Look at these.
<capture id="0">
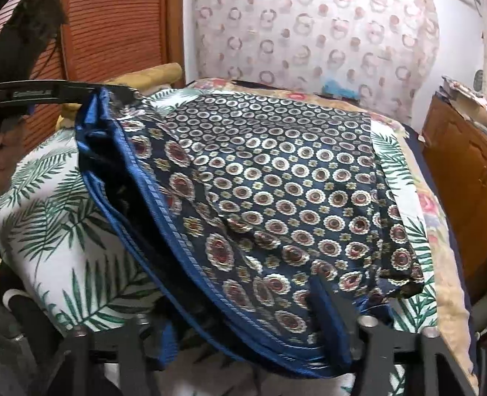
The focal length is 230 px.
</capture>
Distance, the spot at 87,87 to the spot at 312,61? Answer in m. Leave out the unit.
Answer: 2.018
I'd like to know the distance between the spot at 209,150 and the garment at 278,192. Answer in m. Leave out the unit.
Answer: 0.096
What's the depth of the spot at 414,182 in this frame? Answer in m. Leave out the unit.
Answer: 0.673
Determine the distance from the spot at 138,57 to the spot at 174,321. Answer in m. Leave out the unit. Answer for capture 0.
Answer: 1.355
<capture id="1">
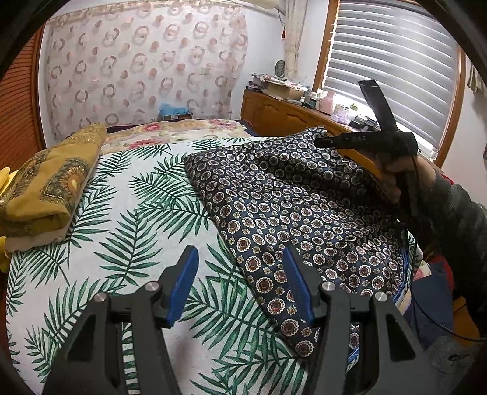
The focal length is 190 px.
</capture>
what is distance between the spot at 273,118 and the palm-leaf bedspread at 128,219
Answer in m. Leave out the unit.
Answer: 1.809
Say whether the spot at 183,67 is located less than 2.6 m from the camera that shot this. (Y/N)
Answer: Y.
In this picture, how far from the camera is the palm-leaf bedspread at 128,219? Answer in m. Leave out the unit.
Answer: 0.205
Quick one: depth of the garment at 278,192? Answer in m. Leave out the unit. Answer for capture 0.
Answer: 0.178
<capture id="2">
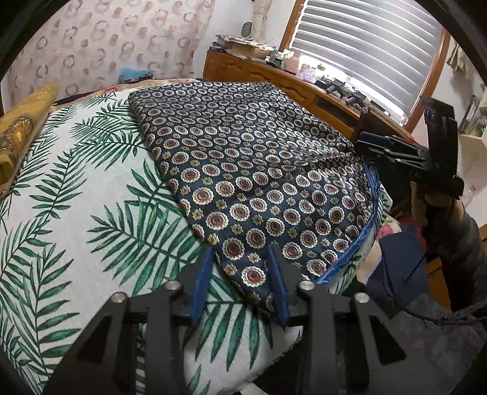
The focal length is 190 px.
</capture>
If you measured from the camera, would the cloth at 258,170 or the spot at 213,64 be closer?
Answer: cloth at 258,170
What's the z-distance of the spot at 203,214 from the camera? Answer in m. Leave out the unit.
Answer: 0.136
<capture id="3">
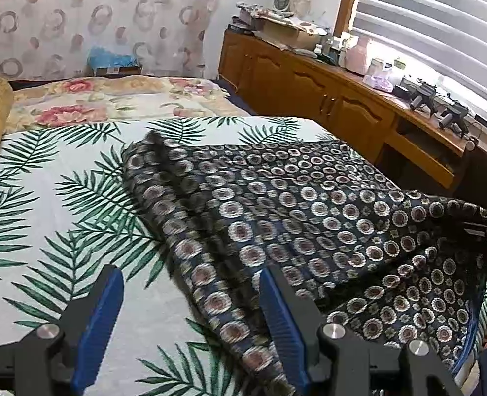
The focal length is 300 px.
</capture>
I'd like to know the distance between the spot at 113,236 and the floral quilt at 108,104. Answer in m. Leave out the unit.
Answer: 1.013
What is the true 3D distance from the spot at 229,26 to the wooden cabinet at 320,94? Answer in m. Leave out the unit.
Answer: 1.021
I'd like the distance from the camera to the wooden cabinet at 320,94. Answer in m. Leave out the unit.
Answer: 1.526
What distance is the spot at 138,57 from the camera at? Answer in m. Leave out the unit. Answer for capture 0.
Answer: 0.993
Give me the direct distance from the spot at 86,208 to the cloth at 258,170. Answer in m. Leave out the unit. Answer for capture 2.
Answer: 0.165
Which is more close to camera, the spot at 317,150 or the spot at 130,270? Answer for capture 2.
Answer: spot at 130,270
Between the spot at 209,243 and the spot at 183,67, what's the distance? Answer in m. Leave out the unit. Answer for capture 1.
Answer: 2.013
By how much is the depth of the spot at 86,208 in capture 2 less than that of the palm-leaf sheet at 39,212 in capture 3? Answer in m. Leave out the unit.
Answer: 0.102
